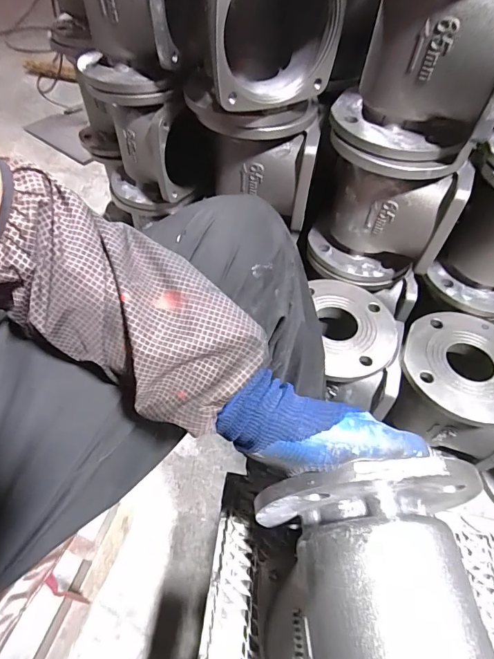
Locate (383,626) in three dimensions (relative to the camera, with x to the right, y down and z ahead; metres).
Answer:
(0.083, 0.182, 0.244)

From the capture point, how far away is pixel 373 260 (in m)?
0.652

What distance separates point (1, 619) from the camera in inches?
12.98

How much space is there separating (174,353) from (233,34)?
0.556m

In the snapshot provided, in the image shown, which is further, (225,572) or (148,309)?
(225,572)

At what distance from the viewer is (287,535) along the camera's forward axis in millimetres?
412

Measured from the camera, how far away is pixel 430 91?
0.456 m

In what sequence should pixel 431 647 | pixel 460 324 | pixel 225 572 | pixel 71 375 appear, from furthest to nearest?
pixel 460 324
pixel 225 572
pixel 71 375
pixel 431 647

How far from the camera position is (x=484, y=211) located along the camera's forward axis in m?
0.614

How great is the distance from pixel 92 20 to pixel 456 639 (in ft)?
2.589

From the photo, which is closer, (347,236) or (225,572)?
(225,572)

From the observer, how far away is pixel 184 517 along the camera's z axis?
604 millimetres

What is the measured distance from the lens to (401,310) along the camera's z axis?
665 mm

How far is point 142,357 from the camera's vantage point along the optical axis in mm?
250

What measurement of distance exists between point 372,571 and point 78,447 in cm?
22.1

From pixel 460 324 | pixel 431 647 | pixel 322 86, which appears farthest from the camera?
pixel 460 324

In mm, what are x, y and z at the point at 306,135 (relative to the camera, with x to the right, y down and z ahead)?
(80, -265, 561)

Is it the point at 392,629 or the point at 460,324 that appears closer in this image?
the point at 392,629

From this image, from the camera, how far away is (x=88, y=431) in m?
0.294

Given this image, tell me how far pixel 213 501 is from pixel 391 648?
415 mm

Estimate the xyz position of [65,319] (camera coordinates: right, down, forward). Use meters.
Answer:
(-0.119, -0.006, 0.257)

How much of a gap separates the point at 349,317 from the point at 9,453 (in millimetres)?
485

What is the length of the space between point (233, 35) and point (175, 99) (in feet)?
0.406
